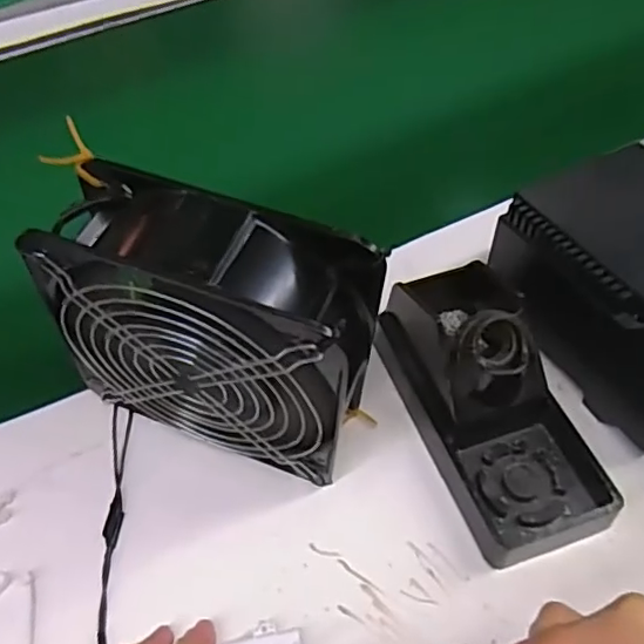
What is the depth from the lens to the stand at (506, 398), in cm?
35.0
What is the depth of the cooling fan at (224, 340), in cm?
32.9
